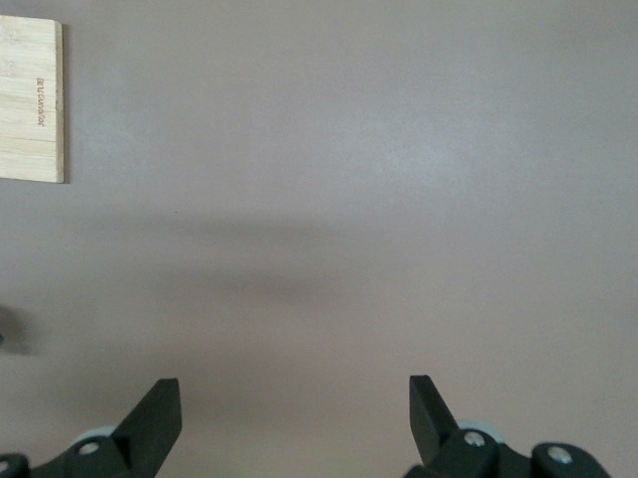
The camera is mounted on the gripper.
Question: Say which is nearer to the lens: the point at x=219, y=382 or the point at x=536, y=167.
Answer: The point at x=536, y=167.

Question: What's the depth to the point at x=130, y=222? Give it in cm. A rough figure will do.
Answer: 62cm.

Question: How far off is the point at x=130, y=222 from the point at x=219, y=105? Give it in cm. A rough figure will do.
Answer: 23cm.

Question: From this vantage point, how far off is the point at x=353, y=103? Give it in cm. A rough figure will do.
Answer: 57cm.

Question: Estimate depth: the point at x=219, y=105. Give it in cm. A rough figure will do.
Answer: 59cm.

Question: camera to the point at x=266, y=33 distance pls
Give it in cm. A rough figure will do.
Answer: 57cm.

Question: Is the point at x=172, y=91 more than 80cm from where the picture was taken? True or false?
Answer: False.

Question: What distance separates the point at x=219, y=382 from the point at x=536, y=167? Give it in cm. A rough figure will do.
Answer: 60cm.

